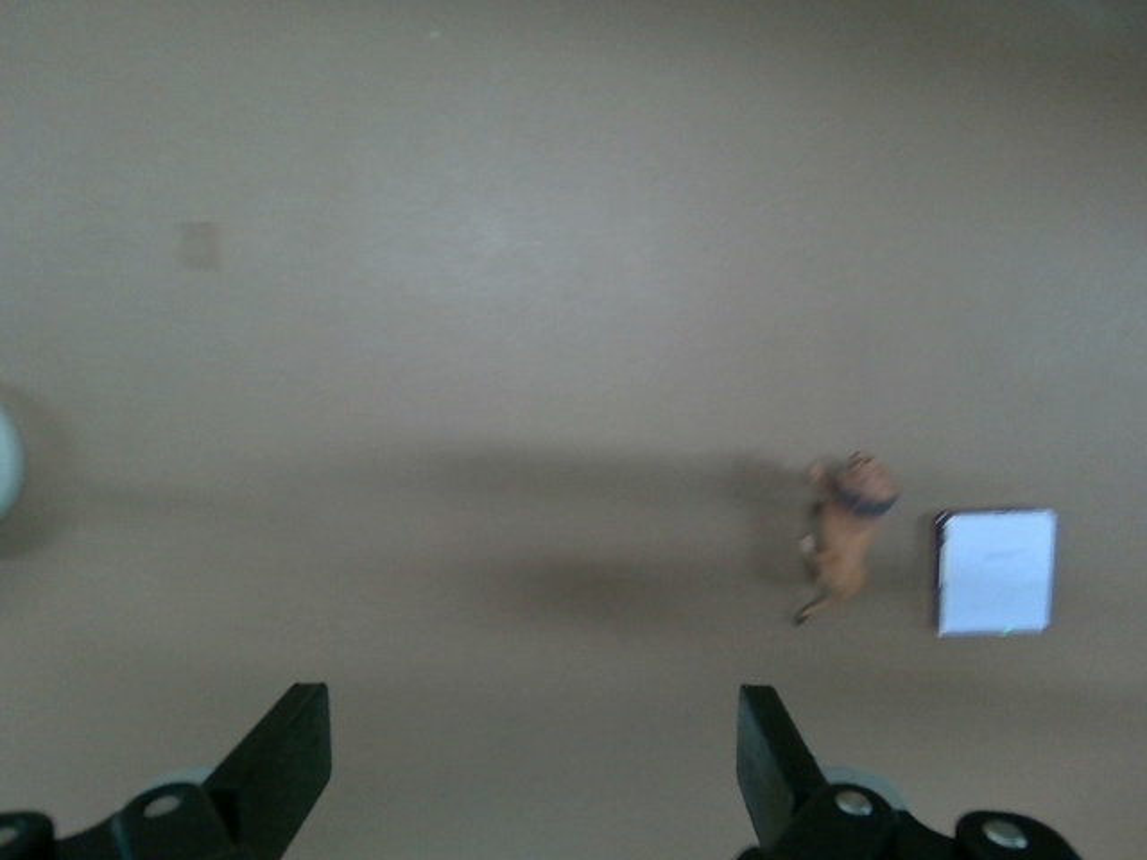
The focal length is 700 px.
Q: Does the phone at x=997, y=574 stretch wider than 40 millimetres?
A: yep
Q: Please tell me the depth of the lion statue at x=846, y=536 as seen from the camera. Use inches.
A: The lion statue at x=846, y=536 sits about 16.7 inches away.
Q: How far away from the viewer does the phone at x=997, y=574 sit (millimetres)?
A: Somewhere near 474 millimetres.
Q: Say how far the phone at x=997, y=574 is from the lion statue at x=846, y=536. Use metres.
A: About 0.137 metres, straight-line.
